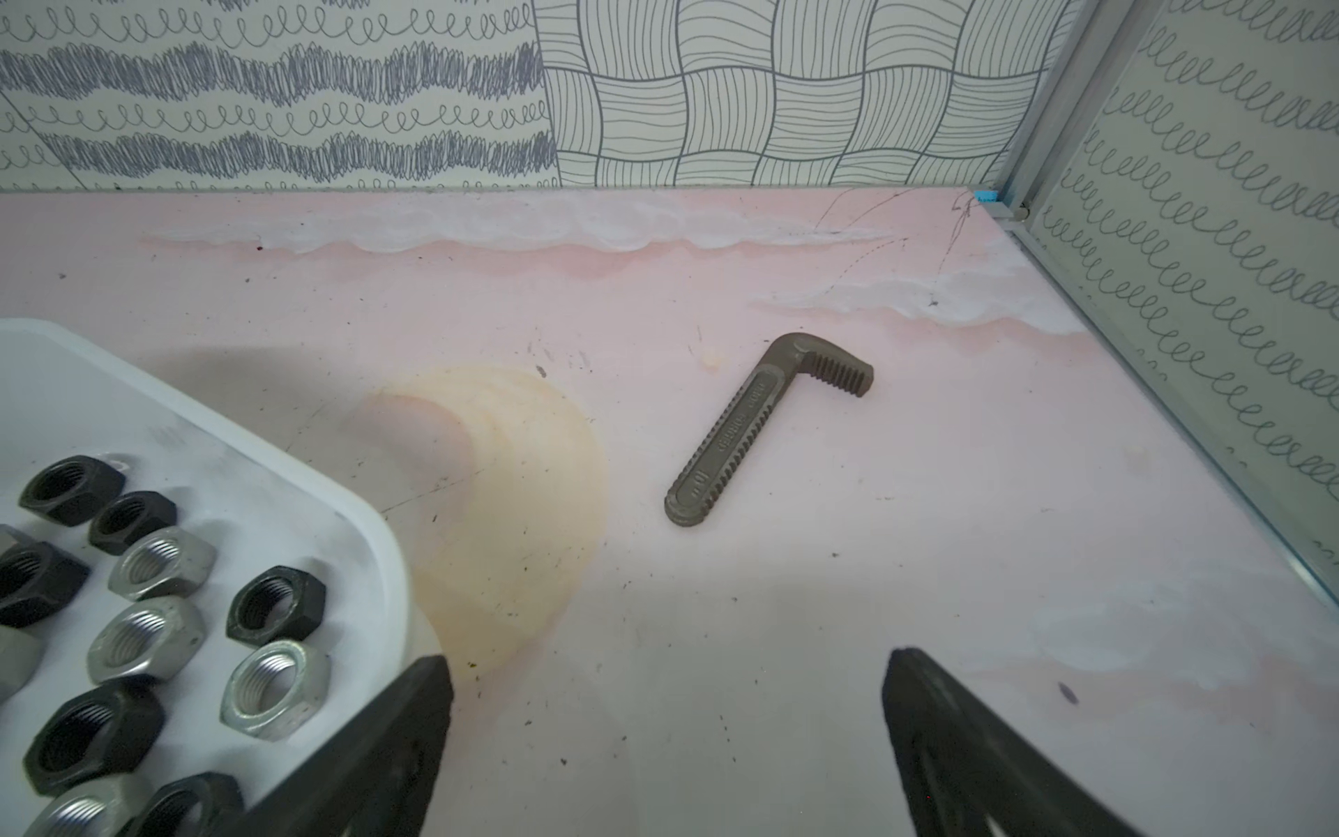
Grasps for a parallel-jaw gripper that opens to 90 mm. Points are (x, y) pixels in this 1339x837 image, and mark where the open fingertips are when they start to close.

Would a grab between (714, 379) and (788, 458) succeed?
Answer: Yes

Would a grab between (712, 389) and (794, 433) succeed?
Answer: Yes

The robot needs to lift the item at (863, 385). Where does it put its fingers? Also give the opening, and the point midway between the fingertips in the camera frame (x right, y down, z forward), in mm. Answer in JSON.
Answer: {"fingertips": [[732, 371], [795, 421]], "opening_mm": 43, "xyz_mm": [50, -8, 236]}

